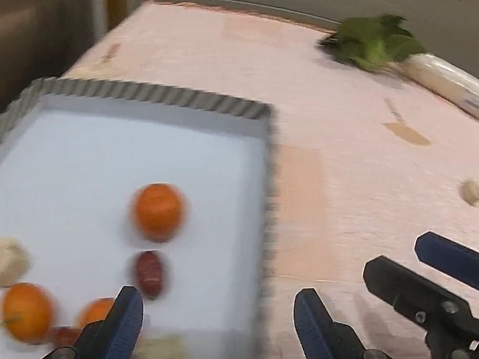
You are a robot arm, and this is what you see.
### how wide would u say the dark red date is
(in millimeters) Leave out the unit.
19

### Report the depth value at the dark red date. (in millimeters) Leave out the unit.
172

### If you measured the dark red date with a tape, what would you get along its longest side? (in millimeters) Leave out the unit.
28

